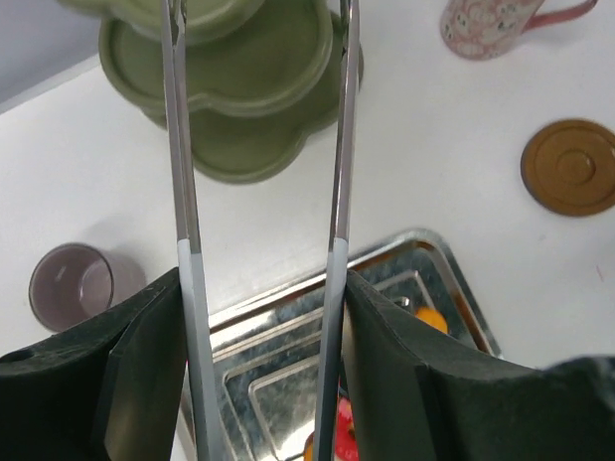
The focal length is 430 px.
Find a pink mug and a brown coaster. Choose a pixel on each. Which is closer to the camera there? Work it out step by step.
Pink mug: at (490, 14), depth ≈ 41.9 cm
Brown coaster: at (574, 158), depth ≈ 46.7 cm
Compare the depths: 41.9 < 46.7
Answer: pink mug
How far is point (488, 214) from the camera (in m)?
0.474
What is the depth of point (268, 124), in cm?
50.6
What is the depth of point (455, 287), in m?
0.460
